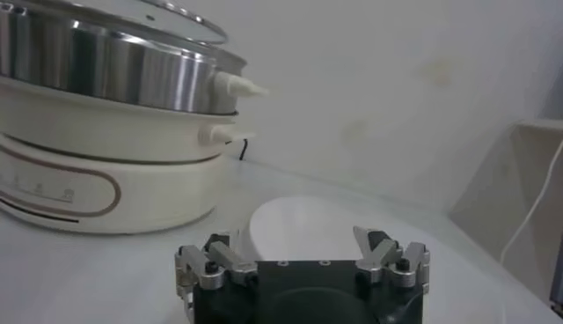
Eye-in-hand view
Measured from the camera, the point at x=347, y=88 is 681mm away.
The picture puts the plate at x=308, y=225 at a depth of 445mm.
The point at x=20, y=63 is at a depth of 259mm.
